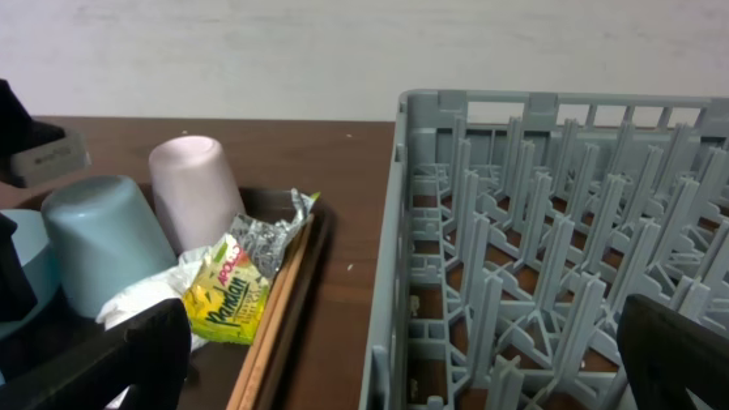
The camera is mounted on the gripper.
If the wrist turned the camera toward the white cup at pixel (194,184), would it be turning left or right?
Left

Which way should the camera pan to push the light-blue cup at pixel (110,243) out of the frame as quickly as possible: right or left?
Right

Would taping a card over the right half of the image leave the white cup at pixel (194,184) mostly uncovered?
Yes

